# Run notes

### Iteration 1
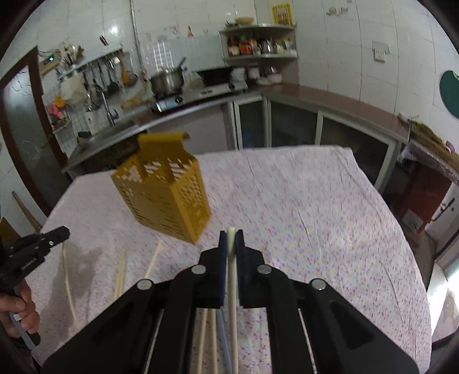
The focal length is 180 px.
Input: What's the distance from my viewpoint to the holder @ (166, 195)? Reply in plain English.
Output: 234 mm.
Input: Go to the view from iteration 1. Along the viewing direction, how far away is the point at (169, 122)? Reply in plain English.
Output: It's about 1040 mm away.
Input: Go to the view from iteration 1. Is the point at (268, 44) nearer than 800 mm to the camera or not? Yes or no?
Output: no

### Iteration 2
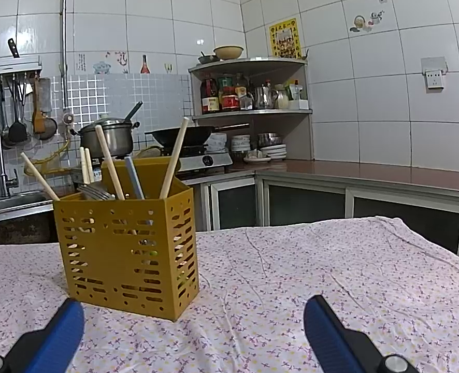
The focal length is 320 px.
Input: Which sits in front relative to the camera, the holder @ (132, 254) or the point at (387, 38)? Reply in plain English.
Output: Going with the holder @ (132, 254).
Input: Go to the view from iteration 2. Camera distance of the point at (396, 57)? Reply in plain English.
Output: The point at (396, 57) sits about 1469 mm away.
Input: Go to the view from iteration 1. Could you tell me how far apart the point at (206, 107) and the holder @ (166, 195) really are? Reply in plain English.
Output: approx 1089 mm
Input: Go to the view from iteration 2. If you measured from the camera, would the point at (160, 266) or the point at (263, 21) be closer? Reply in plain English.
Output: The point at (160, 266).
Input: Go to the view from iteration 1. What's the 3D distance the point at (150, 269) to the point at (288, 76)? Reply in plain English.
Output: My estimate is 1998 mm.
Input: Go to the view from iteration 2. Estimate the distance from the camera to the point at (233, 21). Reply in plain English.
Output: 2228 mm.
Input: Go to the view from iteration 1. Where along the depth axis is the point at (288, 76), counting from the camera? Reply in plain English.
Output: It's roughly 1539 mm from the lens.
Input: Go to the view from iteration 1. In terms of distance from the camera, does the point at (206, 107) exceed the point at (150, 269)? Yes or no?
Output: yes
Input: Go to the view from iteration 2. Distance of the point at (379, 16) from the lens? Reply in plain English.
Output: 1476 mm, roughly.
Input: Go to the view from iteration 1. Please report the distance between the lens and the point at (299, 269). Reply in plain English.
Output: Its depth is about 235 mm.
